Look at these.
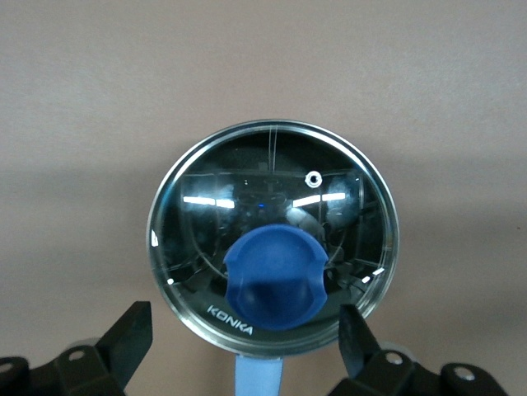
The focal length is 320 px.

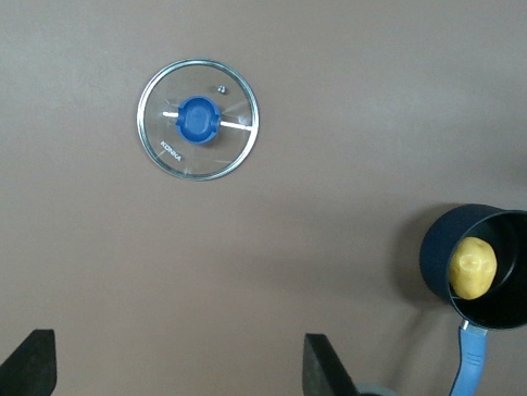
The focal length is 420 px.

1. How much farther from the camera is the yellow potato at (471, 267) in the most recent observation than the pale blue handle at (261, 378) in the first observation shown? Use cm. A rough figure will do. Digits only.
36
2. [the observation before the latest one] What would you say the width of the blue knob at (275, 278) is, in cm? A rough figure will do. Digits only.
5
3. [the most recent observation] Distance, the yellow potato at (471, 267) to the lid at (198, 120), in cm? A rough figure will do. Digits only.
44
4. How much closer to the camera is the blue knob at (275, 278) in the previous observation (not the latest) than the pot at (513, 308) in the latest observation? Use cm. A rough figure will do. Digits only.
43
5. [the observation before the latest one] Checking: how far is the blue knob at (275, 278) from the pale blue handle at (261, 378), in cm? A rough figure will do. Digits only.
11
